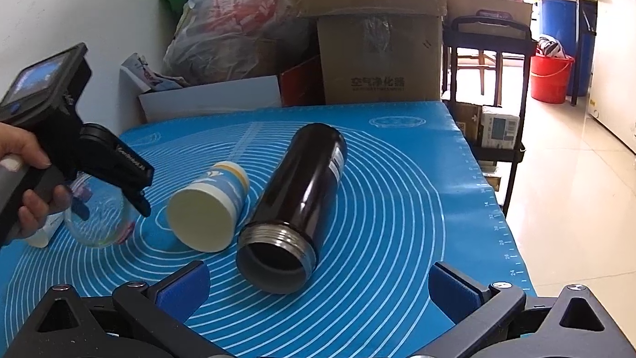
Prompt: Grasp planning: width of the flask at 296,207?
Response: 0.061 meters

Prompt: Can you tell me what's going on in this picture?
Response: A dark flask and a pale cup-like container lie on a mat-covered table while a hand holds a gripper around a clear round object, with boxes and a cart behind.

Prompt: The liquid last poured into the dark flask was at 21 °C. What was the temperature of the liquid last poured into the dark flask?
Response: It was at 21 °C.

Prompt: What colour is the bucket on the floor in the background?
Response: The bucket is red.

